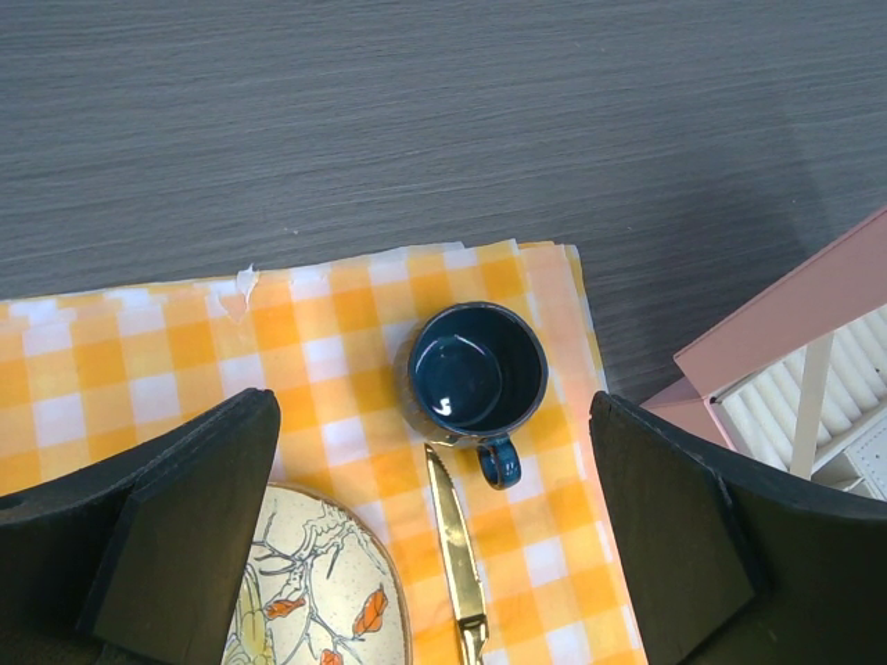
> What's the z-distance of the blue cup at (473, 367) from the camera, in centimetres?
Roughly 34.8 cm from the viewpoint.
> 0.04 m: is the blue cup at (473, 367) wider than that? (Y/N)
Y
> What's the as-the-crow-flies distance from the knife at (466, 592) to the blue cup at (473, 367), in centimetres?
Just about 13.4 cm.
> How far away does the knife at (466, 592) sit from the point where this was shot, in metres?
Approximately 0.321 m.
